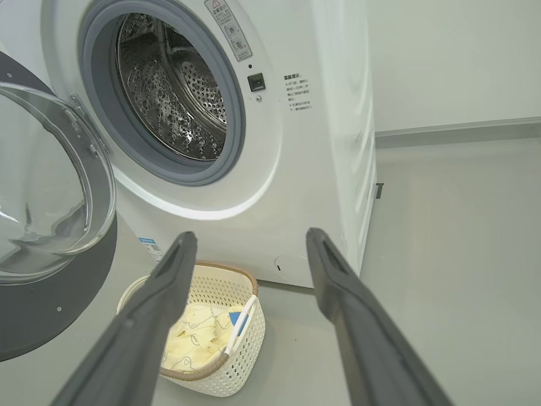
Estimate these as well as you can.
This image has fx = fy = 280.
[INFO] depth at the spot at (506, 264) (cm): 57.5
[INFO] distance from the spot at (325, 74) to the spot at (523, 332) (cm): 52.6
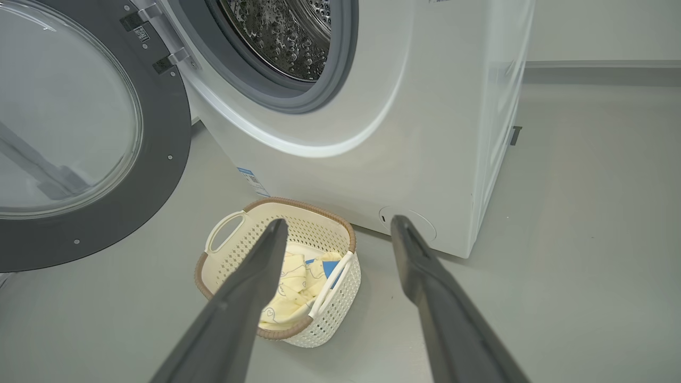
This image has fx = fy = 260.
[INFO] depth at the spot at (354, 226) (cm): 60.4
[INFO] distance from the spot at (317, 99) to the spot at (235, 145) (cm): 30.0
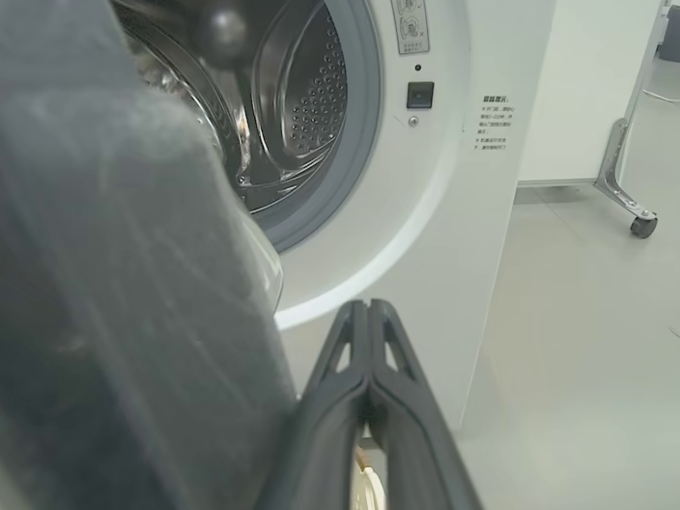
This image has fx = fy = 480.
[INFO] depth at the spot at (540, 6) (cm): 33.0
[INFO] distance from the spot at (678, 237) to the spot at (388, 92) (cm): 101.7
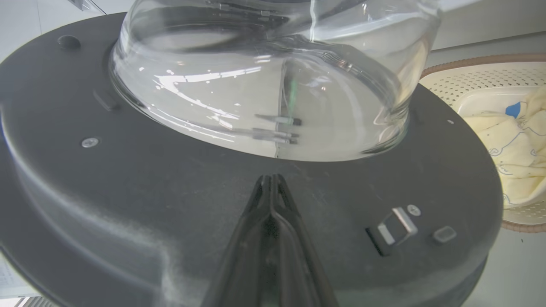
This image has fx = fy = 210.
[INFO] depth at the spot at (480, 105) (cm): 39.4
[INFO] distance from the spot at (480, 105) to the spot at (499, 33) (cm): 16.3
